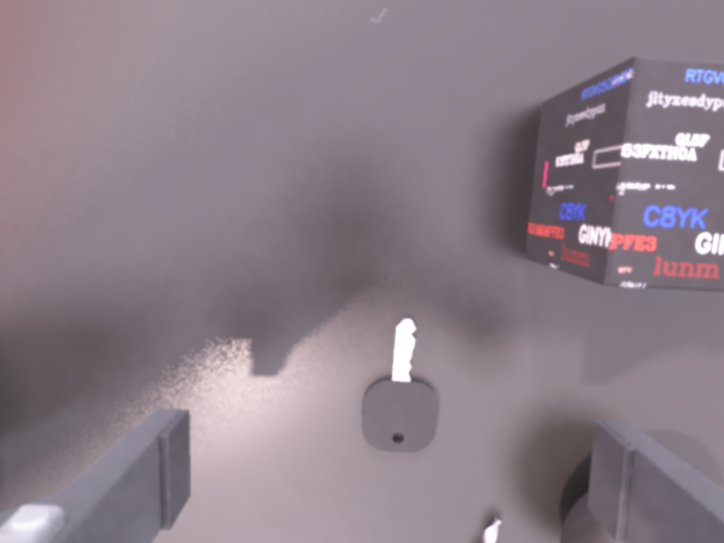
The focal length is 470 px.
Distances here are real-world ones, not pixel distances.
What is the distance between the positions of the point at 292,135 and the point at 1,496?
0.166 metres

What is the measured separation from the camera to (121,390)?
164mm

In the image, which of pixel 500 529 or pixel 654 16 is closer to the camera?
pixel 654 16

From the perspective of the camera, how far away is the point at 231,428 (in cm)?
16.7

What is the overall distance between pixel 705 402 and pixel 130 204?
210 mm

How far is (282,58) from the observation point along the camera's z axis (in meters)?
0.148

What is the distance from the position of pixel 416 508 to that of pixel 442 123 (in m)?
0.136

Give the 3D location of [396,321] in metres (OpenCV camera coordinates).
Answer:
(0.012, 0.017, 0.162)

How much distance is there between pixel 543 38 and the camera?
0.490 ft

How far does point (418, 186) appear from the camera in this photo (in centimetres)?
15.6

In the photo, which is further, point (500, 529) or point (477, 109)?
point (500, 529)

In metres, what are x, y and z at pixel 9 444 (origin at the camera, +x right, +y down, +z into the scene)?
(-0.125, 0.061, 0.166)

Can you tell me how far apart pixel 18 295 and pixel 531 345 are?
0.176 m

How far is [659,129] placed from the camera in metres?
0.104

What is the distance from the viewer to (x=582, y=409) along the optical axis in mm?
169

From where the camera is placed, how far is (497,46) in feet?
0.490
